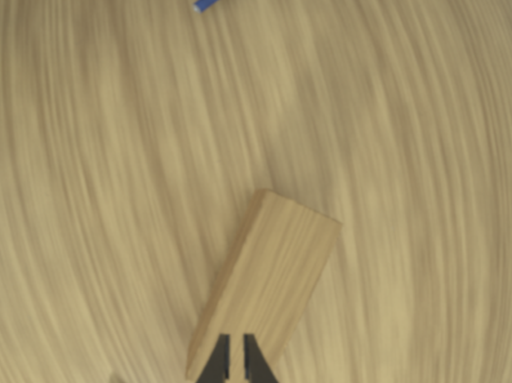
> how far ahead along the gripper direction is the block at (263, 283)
The block at (263, 283): 45 mm.
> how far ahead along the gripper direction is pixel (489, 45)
Pixel (489, 45): 153 mm.
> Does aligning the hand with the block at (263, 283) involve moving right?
Yep.
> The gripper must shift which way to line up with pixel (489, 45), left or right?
Right for pixel (489, 45).
